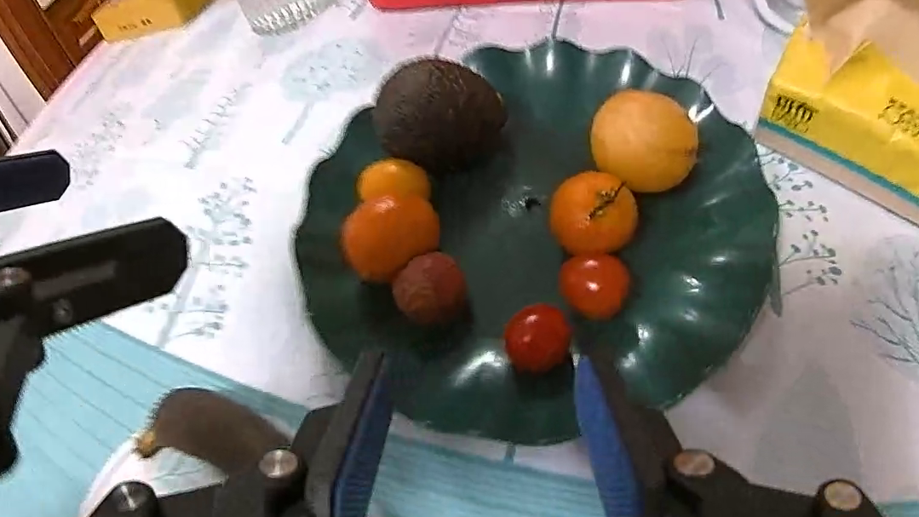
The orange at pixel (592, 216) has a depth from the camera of 22.0cm.
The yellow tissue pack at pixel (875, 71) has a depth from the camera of 21.6cm.
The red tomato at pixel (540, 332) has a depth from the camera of 20.7cm.
